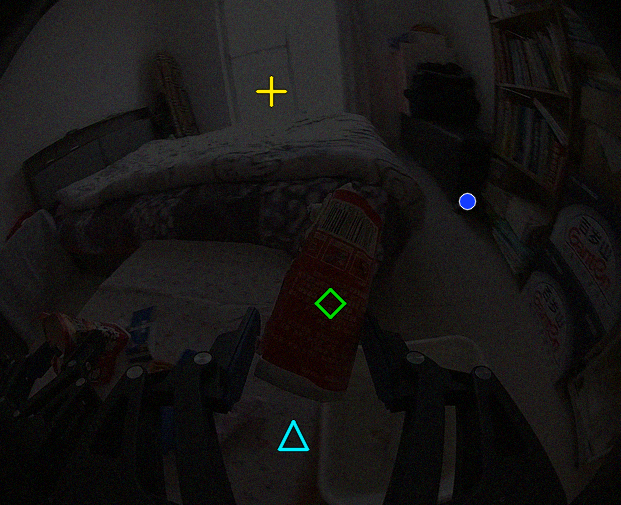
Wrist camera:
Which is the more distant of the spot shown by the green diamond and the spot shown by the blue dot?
My answer is the spot shown by the blue dot.
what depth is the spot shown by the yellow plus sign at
I'd estimate 207.5 cm.
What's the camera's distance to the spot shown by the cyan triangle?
I'd estimate 20.9 cm.
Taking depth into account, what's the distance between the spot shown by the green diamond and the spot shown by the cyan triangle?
roughly 21.3 cm
